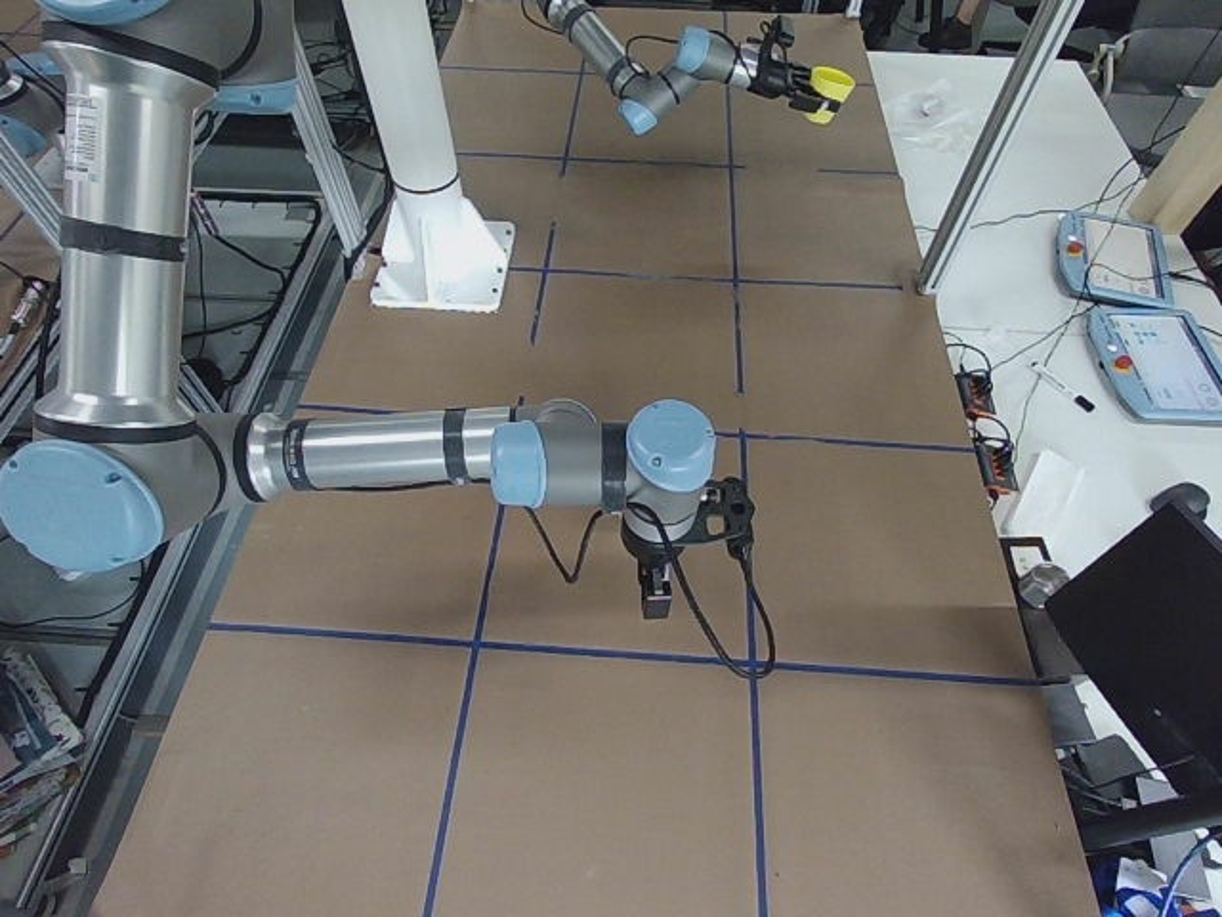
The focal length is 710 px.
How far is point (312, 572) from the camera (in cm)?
108.8
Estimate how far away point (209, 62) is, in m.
0.557
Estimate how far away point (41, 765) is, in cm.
151.2
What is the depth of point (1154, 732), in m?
0.881
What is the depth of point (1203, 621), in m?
0.756
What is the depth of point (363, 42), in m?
1.066
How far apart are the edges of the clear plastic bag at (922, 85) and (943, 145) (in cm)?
21.2
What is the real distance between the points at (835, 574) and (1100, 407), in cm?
75.4
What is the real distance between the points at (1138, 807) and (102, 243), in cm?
137.0
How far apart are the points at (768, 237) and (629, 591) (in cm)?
89.2
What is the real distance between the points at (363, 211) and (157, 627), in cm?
123.1
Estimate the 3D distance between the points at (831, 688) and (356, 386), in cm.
95.2
